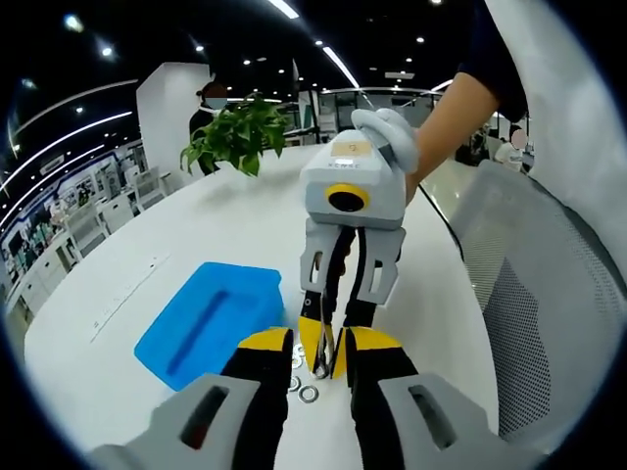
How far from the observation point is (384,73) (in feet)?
13.10

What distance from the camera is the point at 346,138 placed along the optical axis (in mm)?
125

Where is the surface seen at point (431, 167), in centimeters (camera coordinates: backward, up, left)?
(-20.5, 7.9, -13.2)

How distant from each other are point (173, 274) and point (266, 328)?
9.84 inches

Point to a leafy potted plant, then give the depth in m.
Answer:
(241, 137), 0.555 m

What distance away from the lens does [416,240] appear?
0.34m

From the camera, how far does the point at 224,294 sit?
0.878 feet

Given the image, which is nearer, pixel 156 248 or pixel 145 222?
pixel 156 248

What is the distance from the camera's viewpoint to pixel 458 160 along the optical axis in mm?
4009

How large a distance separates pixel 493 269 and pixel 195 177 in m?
3.21

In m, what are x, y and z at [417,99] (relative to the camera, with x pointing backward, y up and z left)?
(-4.358, 3.815, -2.804)

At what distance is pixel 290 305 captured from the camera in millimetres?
250

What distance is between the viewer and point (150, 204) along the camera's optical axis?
199.5 centimetres

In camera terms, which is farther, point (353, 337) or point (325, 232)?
point (325, 232)

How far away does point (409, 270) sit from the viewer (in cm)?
27.6

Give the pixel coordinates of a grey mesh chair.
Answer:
(549,323)

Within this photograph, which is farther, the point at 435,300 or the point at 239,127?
the point at 239,127

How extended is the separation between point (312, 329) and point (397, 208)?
0.11 m

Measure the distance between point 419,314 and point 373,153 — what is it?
0.19 metres
